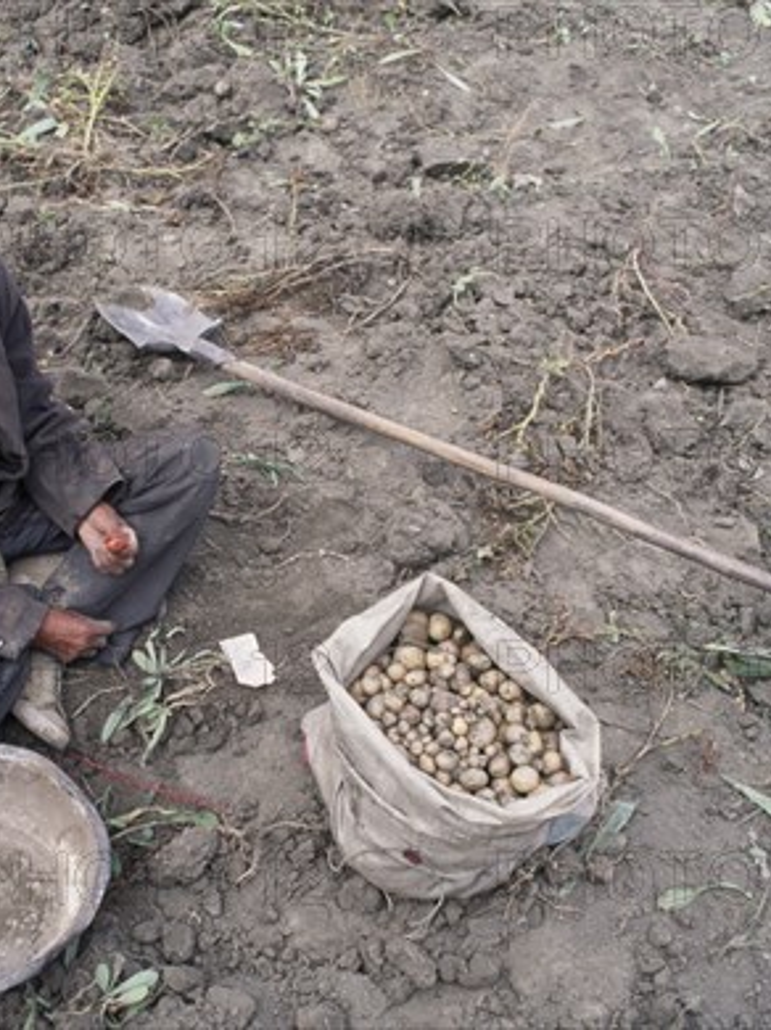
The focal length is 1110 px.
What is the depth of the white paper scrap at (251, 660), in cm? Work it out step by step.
Opposite edges: (235, 635), (262, 687)
Actual size ≈ 15.6 cm
Apparent size = √((262 − 235)² + (687 − 635)²) = 59 px
Distance = focal length × actual size / apparent size = 1110 × 15.6 / 59 = 293.5 cm
